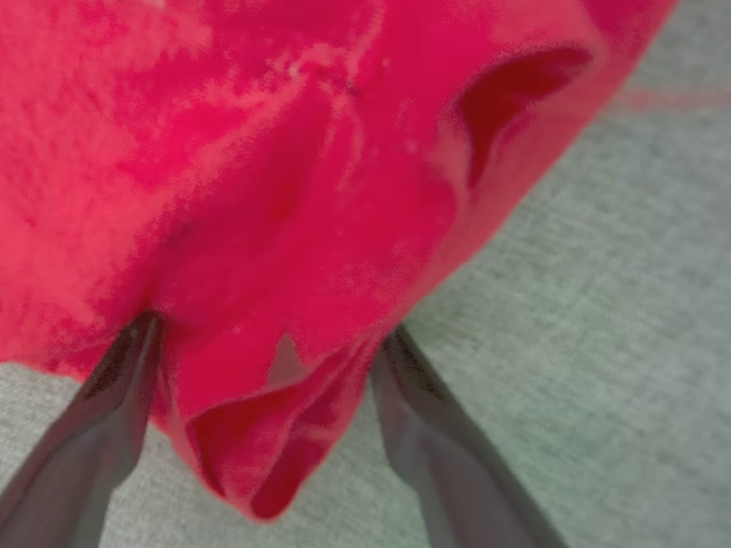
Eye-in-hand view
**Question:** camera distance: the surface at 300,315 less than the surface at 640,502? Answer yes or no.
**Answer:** Yes

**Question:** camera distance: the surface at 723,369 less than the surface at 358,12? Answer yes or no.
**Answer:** No

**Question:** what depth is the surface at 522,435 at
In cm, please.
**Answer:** 10.0 centimetres

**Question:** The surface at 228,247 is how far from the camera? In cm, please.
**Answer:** 8.6 centimetres

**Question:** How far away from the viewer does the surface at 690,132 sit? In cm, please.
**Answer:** 8.5 centimetres

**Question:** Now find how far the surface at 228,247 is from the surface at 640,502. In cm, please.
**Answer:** 9.0 centimetres

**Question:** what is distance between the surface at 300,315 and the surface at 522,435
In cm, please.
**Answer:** 4.7 centimetres

